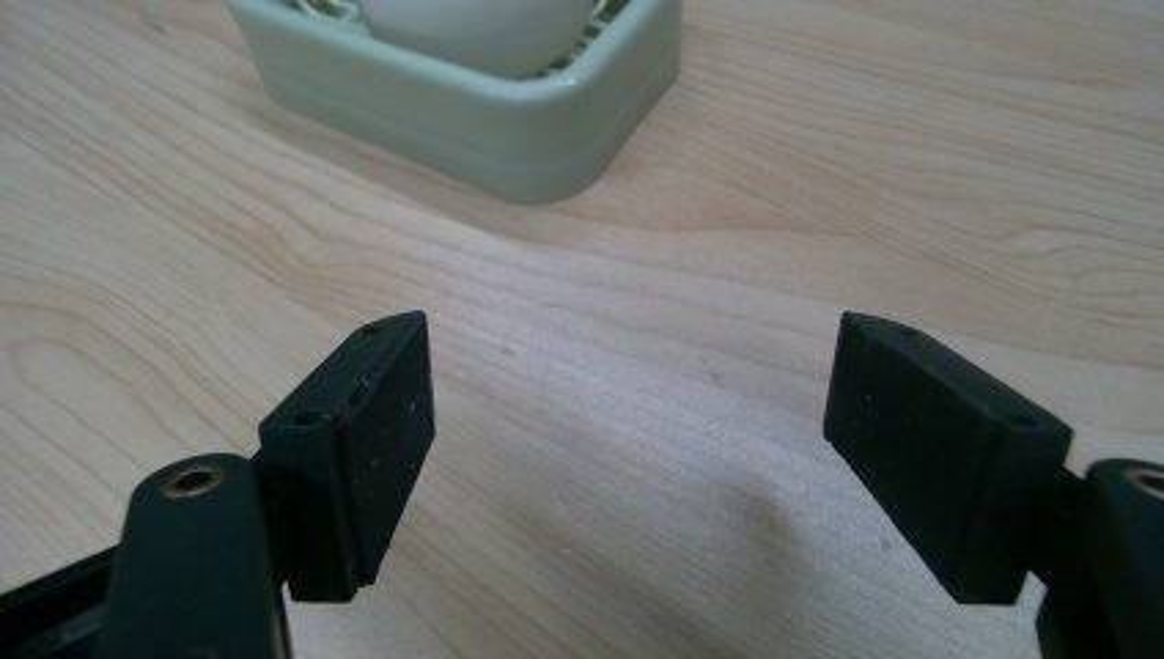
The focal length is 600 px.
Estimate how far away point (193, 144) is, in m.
0.183
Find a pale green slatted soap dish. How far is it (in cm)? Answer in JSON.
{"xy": [522, 135], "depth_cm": 14.5}
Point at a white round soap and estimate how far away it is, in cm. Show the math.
Position in the image: (503, 37)
Endpoints: (382, 38), (577, 38)
Apparent size = 577 − 382 = 195 px
Actual size ≈ 5.0 cm
Distance = focal length × actual size / apparent size = 600 × 5.0 / 195 = 15.4 cm
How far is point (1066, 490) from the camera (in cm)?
6.7
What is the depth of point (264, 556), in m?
0.054
